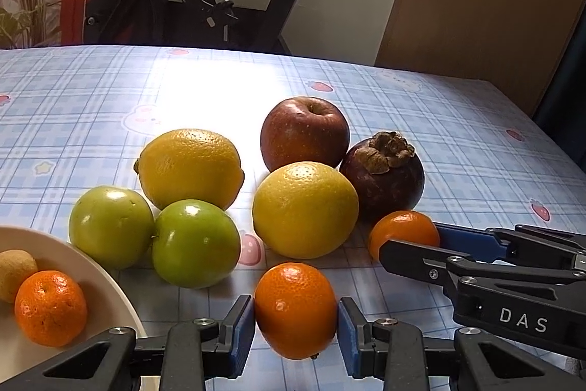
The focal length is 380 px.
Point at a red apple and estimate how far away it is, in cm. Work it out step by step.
Position in the image: (304, 133)
Edge pixels: (260, 135), (349, 130)
Size in pixels = √((349 − 260)² + (135 − 130)²) = 89 px
True size ≈ 6.0 cm
Depth = focal length × true size ÷ size in pixels = 380 × 6.0 ÷ 89 = 25.6 cm
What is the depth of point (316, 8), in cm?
112.2
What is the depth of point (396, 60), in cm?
62.1
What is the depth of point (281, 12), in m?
0.899
